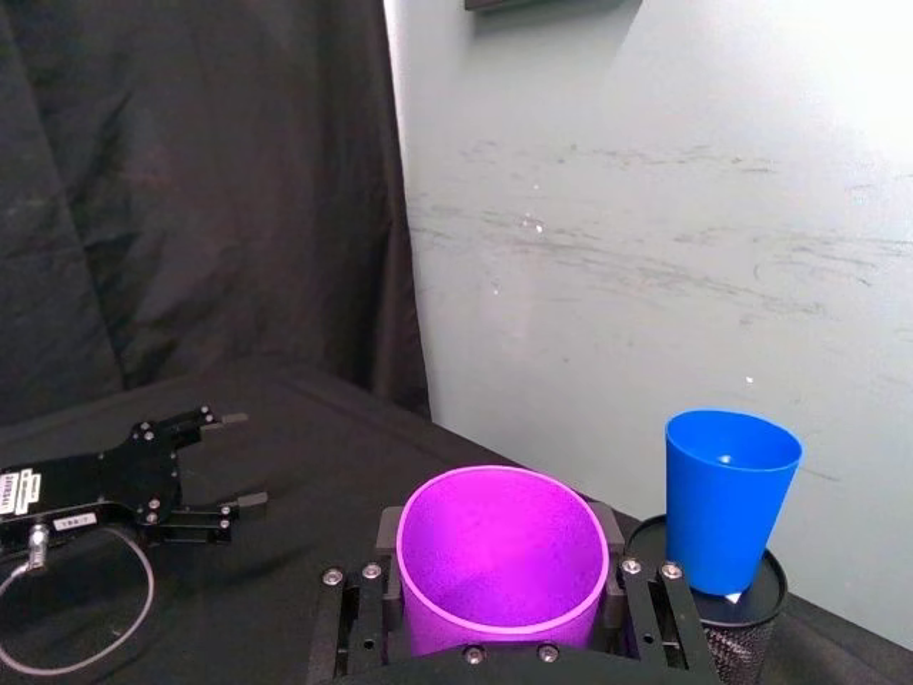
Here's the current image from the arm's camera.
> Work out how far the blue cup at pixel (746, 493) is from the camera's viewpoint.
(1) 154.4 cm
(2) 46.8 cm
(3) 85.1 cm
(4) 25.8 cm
(4) 25.8 cm
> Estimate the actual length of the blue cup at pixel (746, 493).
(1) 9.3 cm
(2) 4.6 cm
(1) 9.3 cm
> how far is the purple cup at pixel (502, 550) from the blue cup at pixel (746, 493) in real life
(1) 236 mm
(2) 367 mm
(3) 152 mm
(3) 152 mm
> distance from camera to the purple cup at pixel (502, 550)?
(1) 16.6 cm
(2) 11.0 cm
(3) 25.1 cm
(1) 16.6 cm
